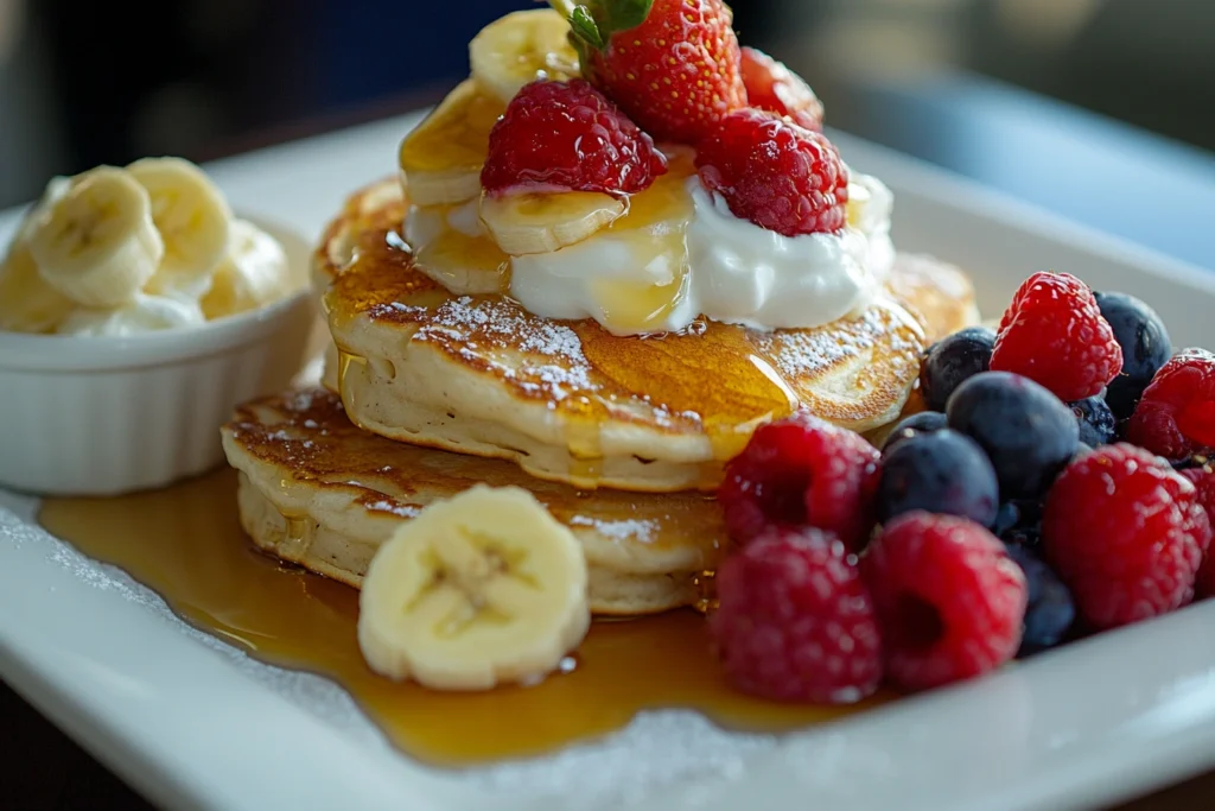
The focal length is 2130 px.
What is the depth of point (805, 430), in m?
0.286
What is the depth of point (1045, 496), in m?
0.289
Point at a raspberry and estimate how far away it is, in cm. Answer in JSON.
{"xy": [568, 143], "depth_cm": 30.5}
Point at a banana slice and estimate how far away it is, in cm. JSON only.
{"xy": [475, 593], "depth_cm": 27.8}
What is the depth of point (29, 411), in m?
0.342
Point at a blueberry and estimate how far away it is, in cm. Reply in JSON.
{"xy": [1016, 429], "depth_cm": 28.6}
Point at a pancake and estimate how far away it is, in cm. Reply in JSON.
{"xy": [591, 371], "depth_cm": 30.4}
